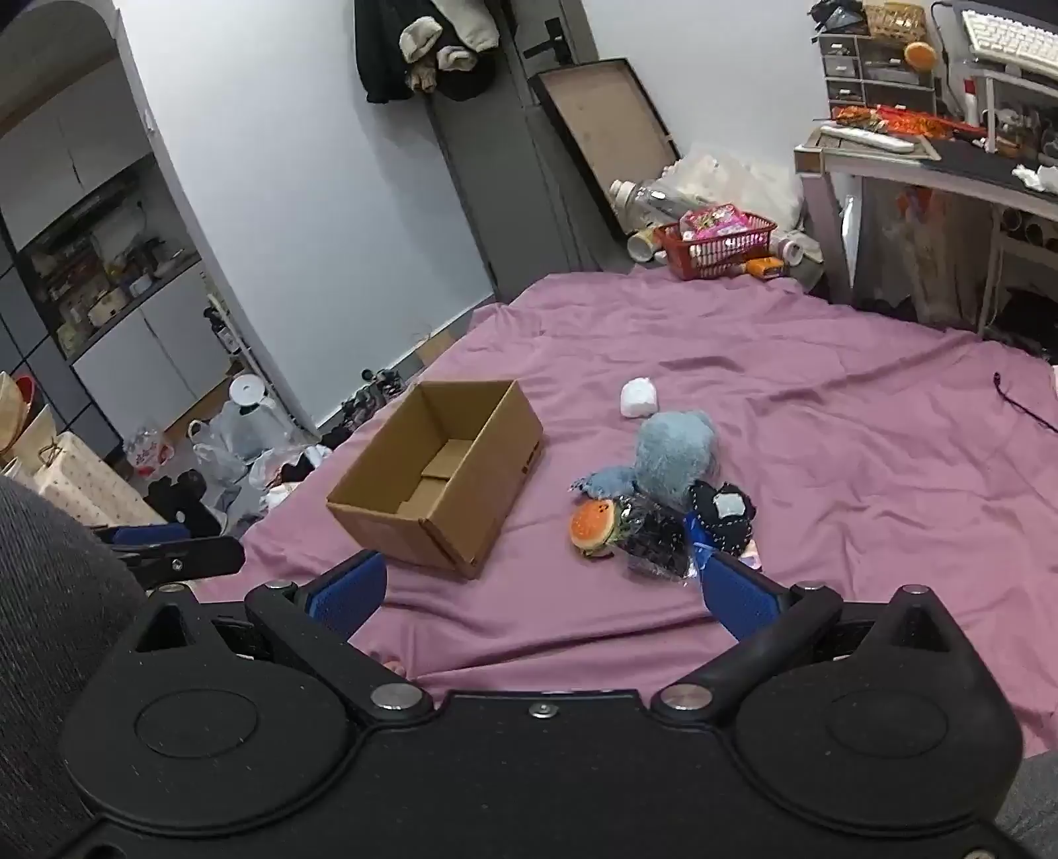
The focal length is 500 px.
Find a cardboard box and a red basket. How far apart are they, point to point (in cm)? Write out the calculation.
Cardboard box: pixel (449, 508), depth ~ 43.7 cm
Red basket: pixel (707, 258), depth ~ 78.5 cm
Difference in the image plane ~ 52.3 cm
Depth difference = 78.5 - 43.7 = 34.8 cm
Total distance = sqrt(difference in the image plane**2 + depth difference**2) = sqrt(52.3**2 + 34.8**2) = 62.8 cm
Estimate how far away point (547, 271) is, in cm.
174.8
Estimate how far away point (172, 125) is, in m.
0.917
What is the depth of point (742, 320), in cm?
65.0
